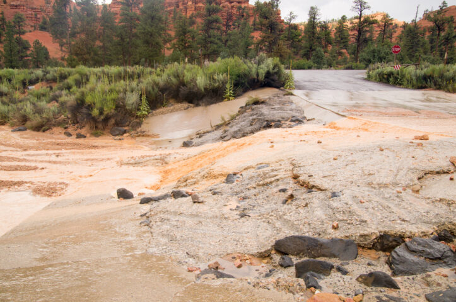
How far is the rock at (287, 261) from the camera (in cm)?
240.2
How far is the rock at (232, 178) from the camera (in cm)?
449.2
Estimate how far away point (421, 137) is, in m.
4.77
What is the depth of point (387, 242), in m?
2.50
